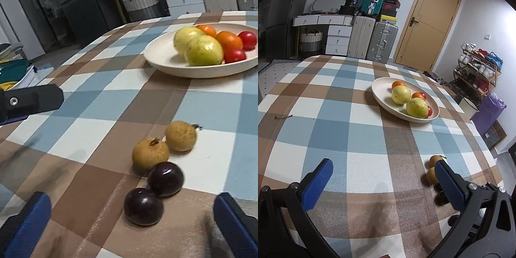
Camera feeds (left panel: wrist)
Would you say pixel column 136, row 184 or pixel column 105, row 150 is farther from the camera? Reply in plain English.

Farther: pixel column 105, row 150

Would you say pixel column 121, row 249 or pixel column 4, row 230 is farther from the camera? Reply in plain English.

Farther: pixel column 121, row 249

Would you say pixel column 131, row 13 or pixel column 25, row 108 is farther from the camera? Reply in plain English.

Farther: pixel column 131, row 13

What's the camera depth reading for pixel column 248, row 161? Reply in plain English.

About 164 mm from the camera.

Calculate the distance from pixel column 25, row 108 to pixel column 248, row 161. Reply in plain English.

Estimated: 180 mm.

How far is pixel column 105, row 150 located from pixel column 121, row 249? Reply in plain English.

Close to 118 mm.

